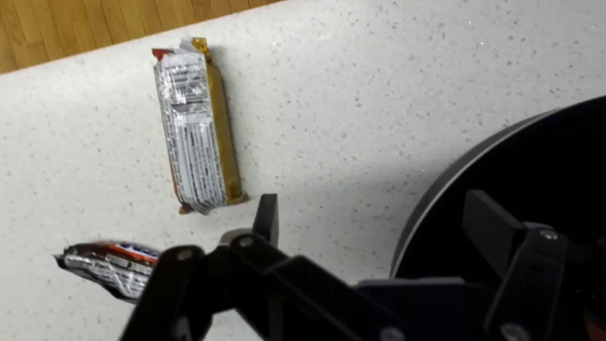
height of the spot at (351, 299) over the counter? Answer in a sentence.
It's 0.174 m up.
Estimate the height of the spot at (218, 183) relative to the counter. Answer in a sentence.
It's 0.024 m up.
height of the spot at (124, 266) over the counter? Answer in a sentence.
It's 0.018 m up.
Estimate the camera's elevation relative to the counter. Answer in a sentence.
The camera is at 0.248 m.
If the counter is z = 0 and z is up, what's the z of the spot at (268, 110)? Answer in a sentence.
It's 0.000 m up.
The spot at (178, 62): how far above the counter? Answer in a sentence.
It's 0.025 m up.
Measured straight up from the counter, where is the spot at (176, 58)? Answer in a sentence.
Its height is 0.025 m.
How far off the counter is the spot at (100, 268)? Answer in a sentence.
Its height is 0.024 m.
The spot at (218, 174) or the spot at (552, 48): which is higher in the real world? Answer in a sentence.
It's the spot at (218, 174).
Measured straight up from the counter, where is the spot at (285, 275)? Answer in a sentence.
It's 0.166 m up.
